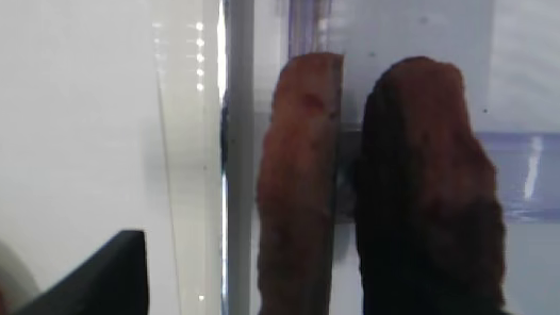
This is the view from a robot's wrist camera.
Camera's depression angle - 76 degrees
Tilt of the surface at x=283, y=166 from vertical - 52 degrees
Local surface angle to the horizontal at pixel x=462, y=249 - 20 degrees
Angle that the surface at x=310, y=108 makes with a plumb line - 43 degrees
